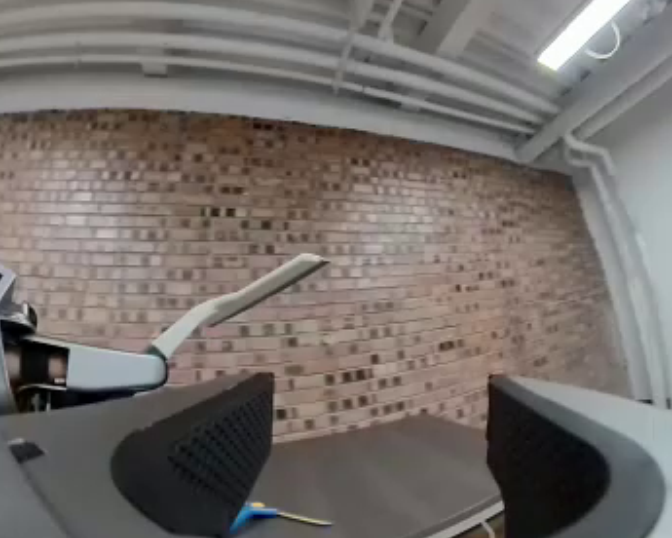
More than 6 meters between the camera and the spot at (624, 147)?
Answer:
No.
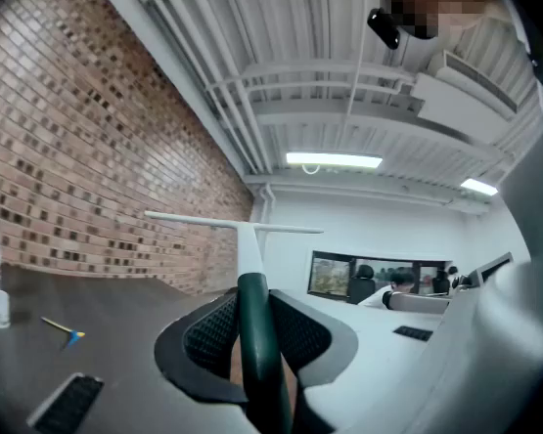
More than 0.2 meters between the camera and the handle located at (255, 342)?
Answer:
No.
